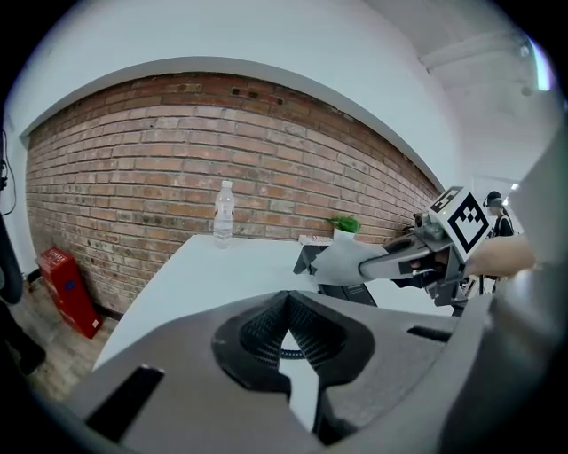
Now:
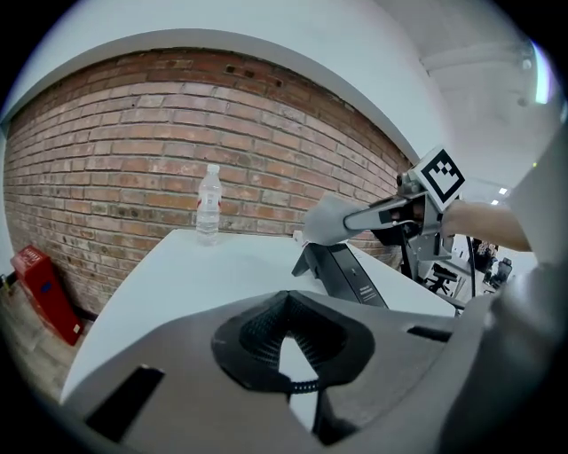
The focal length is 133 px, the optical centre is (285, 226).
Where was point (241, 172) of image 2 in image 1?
[251, 184]
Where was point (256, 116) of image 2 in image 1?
[262, 134]
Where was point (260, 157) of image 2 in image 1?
[267, 171]
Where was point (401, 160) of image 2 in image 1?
[404, 163]
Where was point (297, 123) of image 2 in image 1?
[299, 138]
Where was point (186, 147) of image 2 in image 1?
[202, 164]
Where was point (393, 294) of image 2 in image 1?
[388, 293]
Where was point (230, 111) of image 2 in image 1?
[238, 131]
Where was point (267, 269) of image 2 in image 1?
[272, 267]
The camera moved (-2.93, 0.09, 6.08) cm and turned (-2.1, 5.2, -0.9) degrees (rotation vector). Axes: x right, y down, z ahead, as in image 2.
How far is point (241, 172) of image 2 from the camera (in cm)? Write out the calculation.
In image 1: (251, 184)
Lens distortion: small
Corrected for the turn = (251, 184) rotated by (2.1, -5.2, 0.9) degrees = (238, 177)
Parallax in y = 177 - 172 = 5 px, too small to triangulate
Estimated depth ≈ 44.7 cm
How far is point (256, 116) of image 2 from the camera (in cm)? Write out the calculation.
In image 1: (262, 134)
Lens distortion: too large to triangulate
Estimated depth ≈ 40.2 cm
